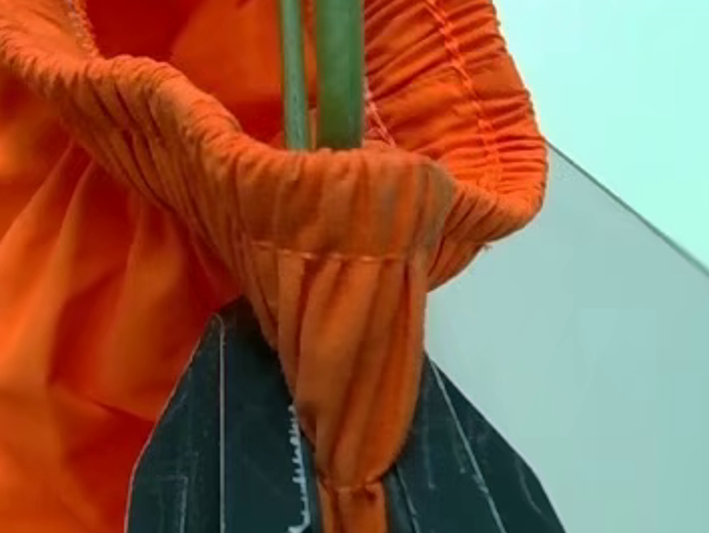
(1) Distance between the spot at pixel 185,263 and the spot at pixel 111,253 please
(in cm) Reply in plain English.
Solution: Looks like 1.7 centimetres.
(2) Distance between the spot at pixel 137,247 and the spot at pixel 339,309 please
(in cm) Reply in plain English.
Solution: Looks like 5.0 centimetres.
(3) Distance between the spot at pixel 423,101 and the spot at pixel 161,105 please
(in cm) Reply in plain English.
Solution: Looks like 6.0 centimetres.
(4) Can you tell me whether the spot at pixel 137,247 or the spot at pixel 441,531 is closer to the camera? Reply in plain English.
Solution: The spot at pixel 441,531, by the look of it.
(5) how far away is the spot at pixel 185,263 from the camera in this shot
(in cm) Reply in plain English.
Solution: Approximately 10.2 centimetres.
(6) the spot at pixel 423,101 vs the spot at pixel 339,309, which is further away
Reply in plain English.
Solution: the spot at pixel 423,101
